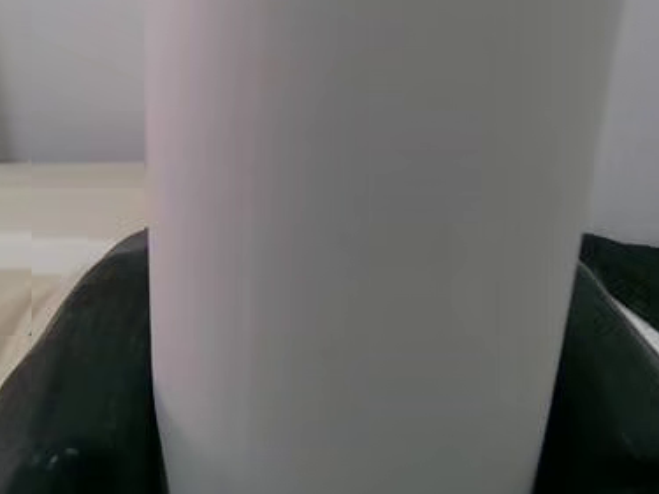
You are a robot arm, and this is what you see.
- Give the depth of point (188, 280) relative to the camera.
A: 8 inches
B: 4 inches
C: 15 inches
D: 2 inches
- D
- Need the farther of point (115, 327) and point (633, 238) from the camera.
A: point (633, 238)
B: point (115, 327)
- A
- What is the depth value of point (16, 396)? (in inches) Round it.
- 2 inches
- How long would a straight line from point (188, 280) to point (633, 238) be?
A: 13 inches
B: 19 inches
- B
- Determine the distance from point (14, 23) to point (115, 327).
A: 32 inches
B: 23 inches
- B
